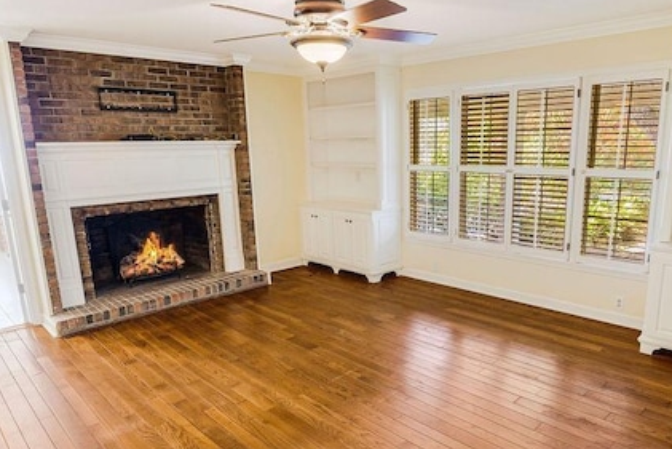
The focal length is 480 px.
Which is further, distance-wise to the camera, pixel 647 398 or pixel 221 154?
pixel 221 154

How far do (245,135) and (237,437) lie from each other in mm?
3848

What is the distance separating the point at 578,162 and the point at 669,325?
161cm

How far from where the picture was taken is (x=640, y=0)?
3.33 m

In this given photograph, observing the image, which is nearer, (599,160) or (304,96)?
(599,160)

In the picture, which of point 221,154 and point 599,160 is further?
point 221,154

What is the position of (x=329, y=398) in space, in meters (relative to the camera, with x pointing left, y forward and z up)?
(0.04, 3.15, -1.16)

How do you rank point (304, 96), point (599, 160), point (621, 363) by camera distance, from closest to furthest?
1. point (621, 363)
2. point (599, 160)
3. point (304, 96)

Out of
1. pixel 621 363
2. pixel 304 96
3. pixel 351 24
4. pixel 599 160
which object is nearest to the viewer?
pixel 351 24

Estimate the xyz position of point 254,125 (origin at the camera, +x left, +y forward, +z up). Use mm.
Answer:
(956, 6052, 1172)

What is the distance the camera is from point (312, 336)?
13.8 ft

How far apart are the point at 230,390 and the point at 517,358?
2152mm

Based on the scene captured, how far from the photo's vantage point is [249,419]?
9.78 ft

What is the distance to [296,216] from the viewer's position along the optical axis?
661 cm

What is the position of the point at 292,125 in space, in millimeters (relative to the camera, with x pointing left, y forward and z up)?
(532, 6447, 1260)

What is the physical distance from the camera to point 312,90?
21.3 feet

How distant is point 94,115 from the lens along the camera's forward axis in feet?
16.5

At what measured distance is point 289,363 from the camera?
146 inches

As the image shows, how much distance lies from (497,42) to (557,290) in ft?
8.08

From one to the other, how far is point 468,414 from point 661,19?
3.31 m

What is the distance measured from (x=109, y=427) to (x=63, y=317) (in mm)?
1979

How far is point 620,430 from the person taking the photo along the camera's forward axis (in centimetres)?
260

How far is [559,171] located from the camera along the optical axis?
4.42m
